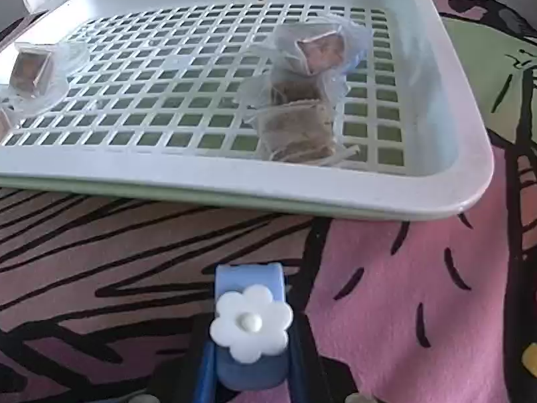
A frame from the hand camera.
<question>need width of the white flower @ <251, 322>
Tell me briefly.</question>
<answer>Width-wise, the white flower @ <251, 322> comes in at 1.9 centimetres.</answer>
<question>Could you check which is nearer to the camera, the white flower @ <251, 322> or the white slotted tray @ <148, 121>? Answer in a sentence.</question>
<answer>Of the two, the white flower @ <251, 322> and the white slotted tray @ <148, 121>, the one nearest the camera is the white flower.</answer>
